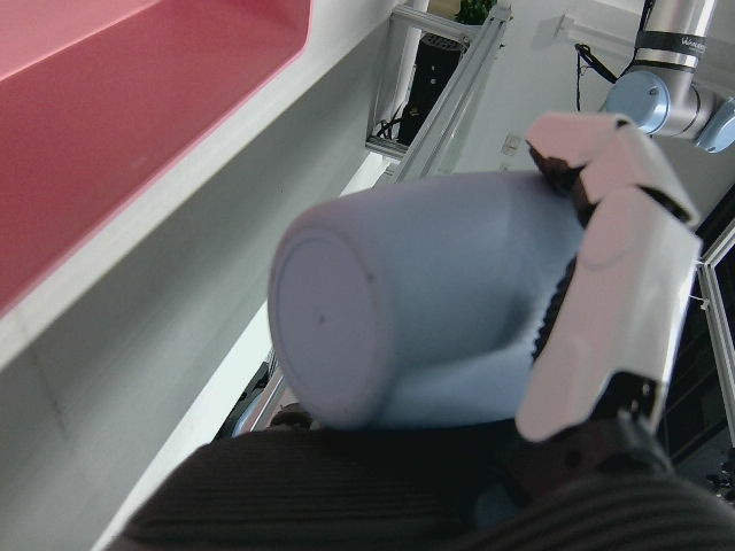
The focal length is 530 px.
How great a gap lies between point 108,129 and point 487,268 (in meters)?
0.249

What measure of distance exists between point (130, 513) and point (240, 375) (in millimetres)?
278

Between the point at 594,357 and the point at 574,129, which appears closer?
the point at 594,357

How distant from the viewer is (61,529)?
496 millimetres

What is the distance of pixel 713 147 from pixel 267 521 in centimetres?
93.0

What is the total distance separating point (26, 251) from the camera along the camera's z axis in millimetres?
218

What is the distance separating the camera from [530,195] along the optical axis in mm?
114

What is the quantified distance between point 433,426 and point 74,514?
542 mm

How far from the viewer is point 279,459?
0.084m

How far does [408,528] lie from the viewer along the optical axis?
0.070m

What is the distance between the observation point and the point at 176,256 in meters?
0.523

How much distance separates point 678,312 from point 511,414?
0.043 metres

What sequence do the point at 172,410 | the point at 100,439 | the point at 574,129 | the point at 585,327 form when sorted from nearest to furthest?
the point at 585,327 → the point at 574,129 → the point at 100,439 → the point at 172,410

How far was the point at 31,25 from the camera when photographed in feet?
0.911

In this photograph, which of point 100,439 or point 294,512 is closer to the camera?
point 294,512

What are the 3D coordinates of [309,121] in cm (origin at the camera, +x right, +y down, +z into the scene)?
(-8.5, -22.5, 75.8)

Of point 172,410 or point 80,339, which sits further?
point 172,410

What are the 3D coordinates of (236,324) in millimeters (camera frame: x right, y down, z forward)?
(-190, 64, 761)

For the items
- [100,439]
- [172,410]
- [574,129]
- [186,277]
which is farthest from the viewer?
[172,410]

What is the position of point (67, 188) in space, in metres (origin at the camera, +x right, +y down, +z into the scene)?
(-0.139, -0.042, 0.245)

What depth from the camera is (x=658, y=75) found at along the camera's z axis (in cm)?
71.9

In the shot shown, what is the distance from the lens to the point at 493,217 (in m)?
0.107

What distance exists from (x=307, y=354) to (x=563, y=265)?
5.6 centimetres
